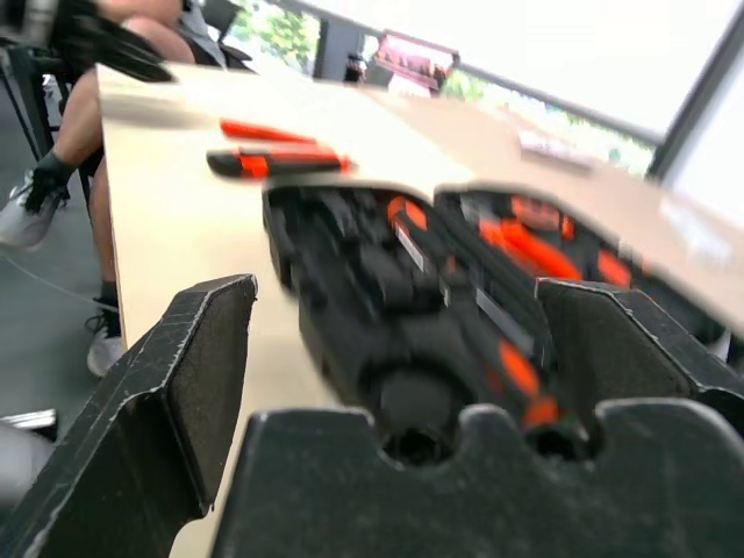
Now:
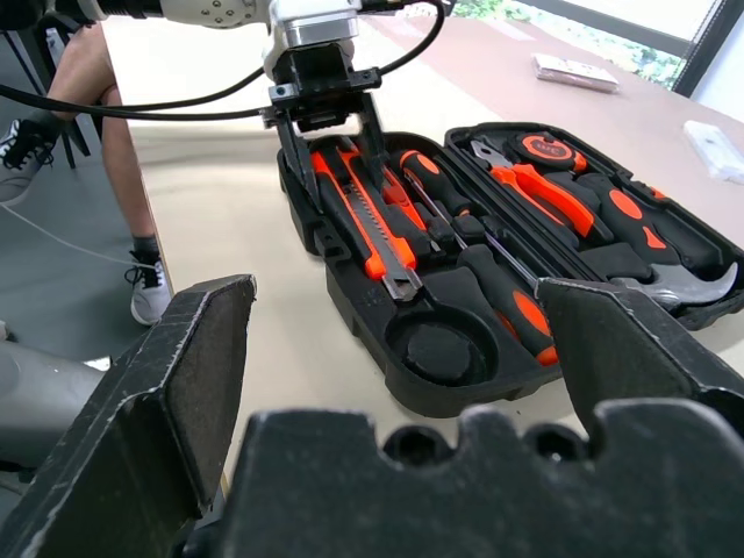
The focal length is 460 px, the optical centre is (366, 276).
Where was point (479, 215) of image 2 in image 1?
[465, 267]
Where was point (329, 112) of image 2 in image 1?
moved
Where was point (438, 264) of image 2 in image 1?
[420, 310]
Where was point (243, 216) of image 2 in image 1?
[217, 250]
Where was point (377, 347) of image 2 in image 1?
[348, 388]
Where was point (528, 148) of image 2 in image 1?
[516, 210]
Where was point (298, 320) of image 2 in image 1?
[264, 359]
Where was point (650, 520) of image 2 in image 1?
on the gripper
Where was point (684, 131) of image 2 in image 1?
[660, 211]
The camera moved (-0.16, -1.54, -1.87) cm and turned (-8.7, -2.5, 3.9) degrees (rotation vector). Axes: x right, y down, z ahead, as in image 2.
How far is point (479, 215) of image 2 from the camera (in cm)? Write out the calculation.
In image 1: (465, 267)
Lens distortion: small
Without the rotation = (465, 267) rotated by (8.7, 2.5, -3.9) degrees = (485, 188)
Parallax in y = 188 - 215 = -27 px
Pixels from centre = 188 - 276 = -88 px
Depth = (focal length · move down - pixels from centre · move ahead) / parallax = (460 · (-1.54) - (-88) · (-1.87)) / (-27) = (-708.4 - 164.56) / (-27) = -872.96 / (-27) = 32.3 cm
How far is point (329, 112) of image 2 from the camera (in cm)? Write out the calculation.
In image 1: it moved, so can't triangulate
Depth ≈ 32.3 cm
